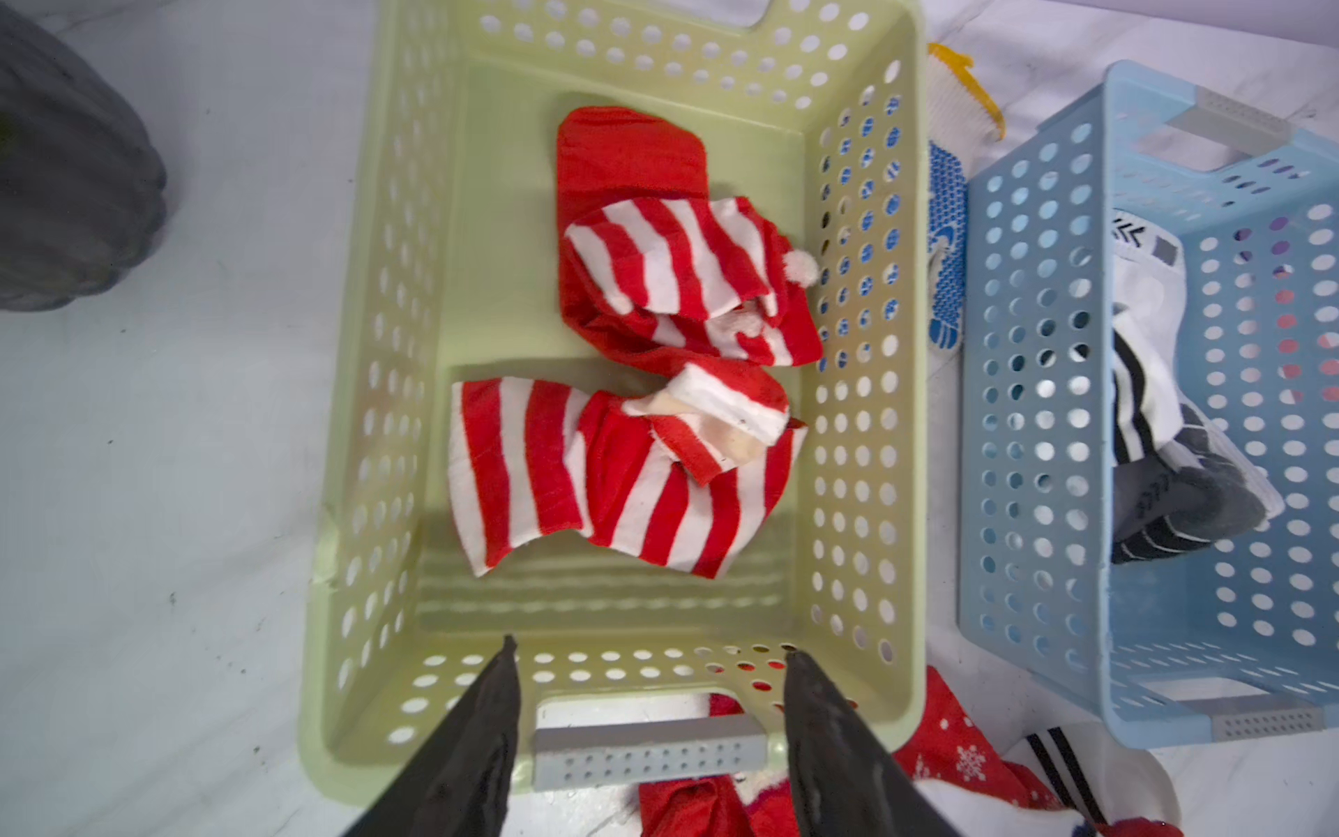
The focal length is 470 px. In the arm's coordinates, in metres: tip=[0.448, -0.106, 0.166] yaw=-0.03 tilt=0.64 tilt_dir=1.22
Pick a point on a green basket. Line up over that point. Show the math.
Green basket: pixel (376, 434)
Where the gripper would land: (592, 562)
Gap right in the picture: about -0.080 m
Gap up in the picture: about 0.053 m
Picture right, in the arm's axes = (cos(yaw), sin(yaw)) = (cos(-0.03), sin(-0.03)) = (1.000, -0.030)
Picture up, in the arm's axes = (-sin(yaw), cos(yaw)) = (0.030, 1.000)
Move = gap right * picture right + gap up * picture up = -0.080 * (1.000, -0.030) + 0.053 * (0.030, 1.000) = (-0.078, 0.055) m
Target = tip + move = (0.448, -0.106) + (-0.078, 0.055) = (0.370, -0.051) m
Length of the move = sqrt((-0.078)^2 + 0.055^2) = 0.095 m
Lined up to begin with (within 0.02 m)? 0.095 >= 0.02, so no
